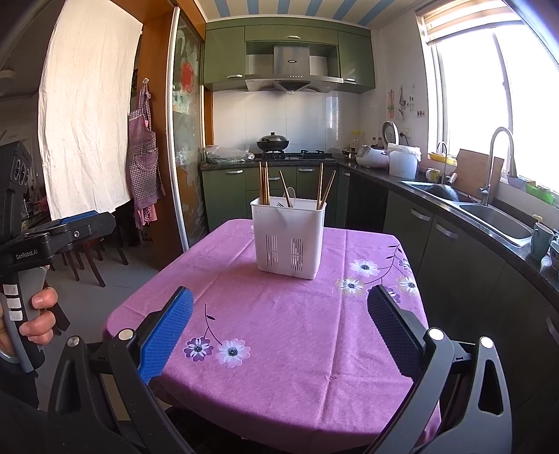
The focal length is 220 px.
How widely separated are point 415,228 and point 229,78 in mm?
1989

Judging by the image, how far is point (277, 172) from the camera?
190.5cm

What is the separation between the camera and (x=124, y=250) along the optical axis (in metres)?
2.006

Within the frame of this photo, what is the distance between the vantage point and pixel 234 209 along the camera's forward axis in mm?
2039

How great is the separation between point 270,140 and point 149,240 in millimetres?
1677

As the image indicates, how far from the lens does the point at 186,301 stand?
0.342 feet

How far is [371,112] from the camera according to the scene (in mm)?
1955

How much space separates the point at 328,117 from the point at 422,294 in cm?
214.9

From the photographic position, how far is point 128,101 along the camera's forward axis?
1022 mm

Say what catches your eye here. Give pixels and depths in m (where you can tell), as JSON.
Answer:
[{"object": "lidded wok", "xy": [272, 141], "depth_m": 1.943}, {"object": "pale spoon", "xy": [291, 195]}]

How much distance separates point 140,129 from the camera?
112.3 centimetres

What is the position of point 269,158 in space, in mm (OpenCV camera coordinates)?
(-78, -719, 2054)

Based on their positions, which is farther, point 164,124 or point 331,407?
point 164,124

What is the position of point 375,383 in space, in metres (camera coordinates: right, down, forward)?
(0.133, 0.210, 0.217)

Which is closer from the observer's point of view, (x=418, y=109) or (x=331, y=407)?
(x=331, y=407)

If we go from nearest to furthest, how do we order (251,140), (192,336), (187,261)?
(192,336), (187,261), (251,140)

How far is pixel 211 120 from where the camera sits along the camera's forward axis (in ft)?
6.917

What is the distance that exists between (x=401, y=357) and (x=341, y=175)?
1963 mm
